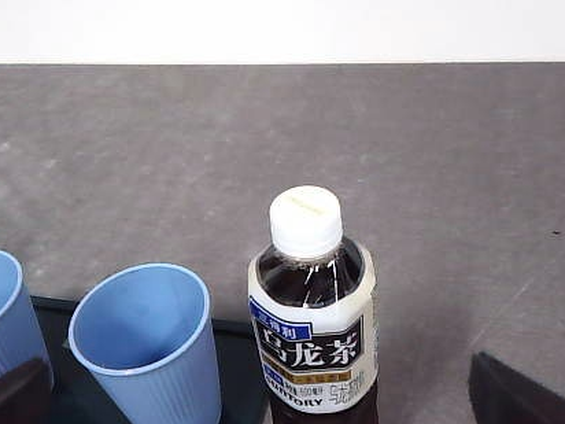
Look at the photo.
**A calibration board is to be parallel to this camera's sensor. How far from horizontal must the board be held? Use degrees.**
49

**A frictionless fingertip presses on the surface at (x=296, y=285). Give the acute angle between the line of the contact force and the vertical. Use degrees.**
37

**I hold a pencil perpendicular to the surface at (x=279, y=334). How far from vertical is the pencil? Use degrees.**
86

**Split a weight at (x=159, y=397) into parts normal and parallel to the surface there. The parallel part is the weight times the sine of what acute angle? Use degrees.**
86

